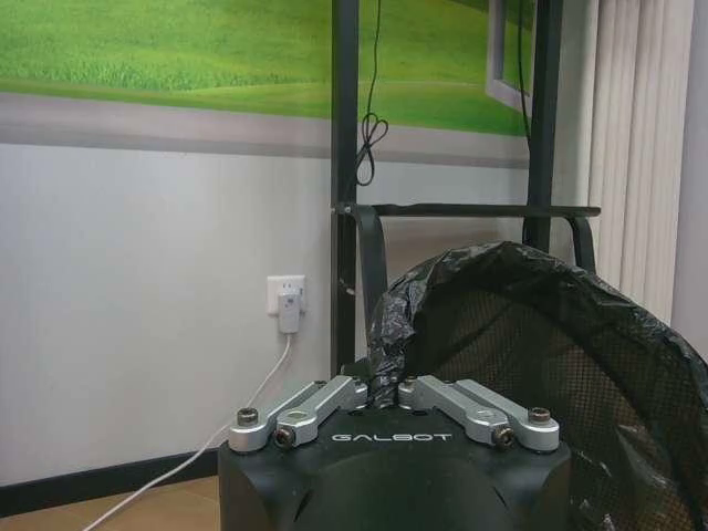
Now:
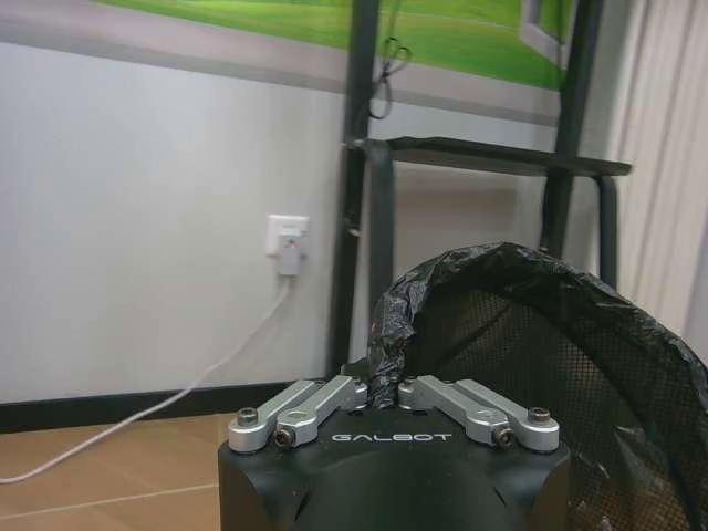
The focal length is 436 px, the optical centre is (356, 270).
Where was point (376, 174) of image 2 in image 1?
[366, 236]
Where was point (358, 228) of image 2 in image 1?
[354, 287]
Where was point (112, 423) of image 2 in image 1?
[129, 492]
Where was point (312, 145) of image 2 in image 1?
[303, 208]
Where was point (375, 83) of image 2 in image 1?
[359, 152]
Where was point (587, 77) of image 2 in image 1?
[552, 126]
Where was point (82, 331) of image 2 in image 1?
[95, 404]
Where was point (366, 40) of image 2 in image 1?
[347, 115]
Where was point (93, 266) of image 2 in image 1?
[103, 340]
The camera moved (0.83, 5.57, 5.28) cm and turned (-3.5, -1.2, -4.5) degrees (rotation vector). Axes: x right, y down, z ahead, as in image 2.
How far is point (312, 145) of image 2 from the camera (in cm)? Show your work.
In image 1: (303, 208)
Lens distortion: small
Corrected for the turn = (303, 208) rotated by (3.5, 1.2, 4.5) degrees = (318, 177)
Disparity in y = 177 − 145 = 32 px
Pixels from centre = 177 − 270 = -93 px
Depth = (focal length × move down − pixels from centre × move ahead) ÷ disparity = (436 × 5.57 − (-93) × 5.28) ÷ 32 = (2428.52 − (-491.04)) ÷ 32 = 2919.56 ÷ 32 = 91.2 cm
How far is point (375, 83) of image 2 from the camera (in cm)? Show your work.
In image 1: (359, 152)
Lens distortion: small
Corrected for the turn = (359, 152) rotated by (3.5, 1.2, 4.5) degrees = (379, 124)
Disparity in y = 124 − 83 = 41 px
Pixels from centre = 124 − 270 = -146 px
Depth = (focal length × move down − pixels from centre × move ahead) ÷ disparity = (436 × 5.57 − (-146) × 5.28) ÷ 41 = (2428.52 − (-770.88)) ÷ 41 = 3199.4 ÷ 41 = 78.0 cm
